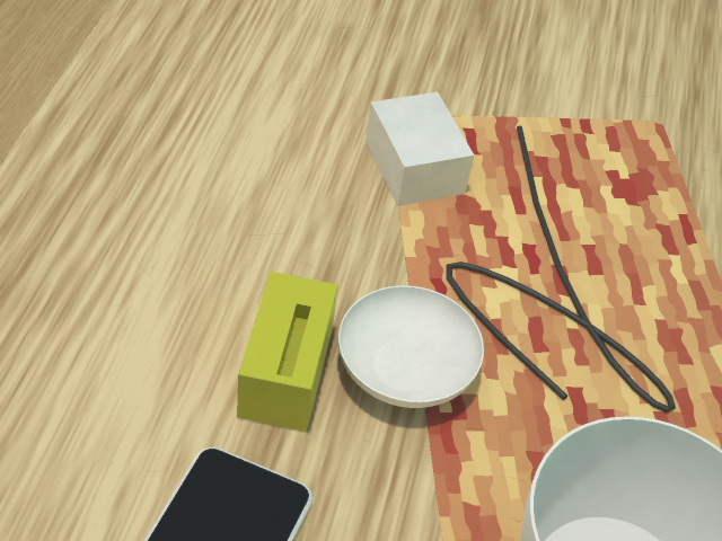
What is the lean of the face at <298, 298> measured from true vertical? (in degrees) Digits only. 90
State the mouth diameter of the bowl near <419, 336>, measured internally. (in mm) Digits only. 90
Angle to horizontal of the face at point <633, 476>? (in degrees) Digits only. 76
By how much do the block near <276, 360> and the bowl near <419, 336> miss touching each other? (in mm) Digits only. 6
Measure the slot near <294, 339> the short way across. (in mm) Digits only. 9
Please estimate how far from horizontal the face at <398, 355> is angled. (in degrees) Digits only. 0
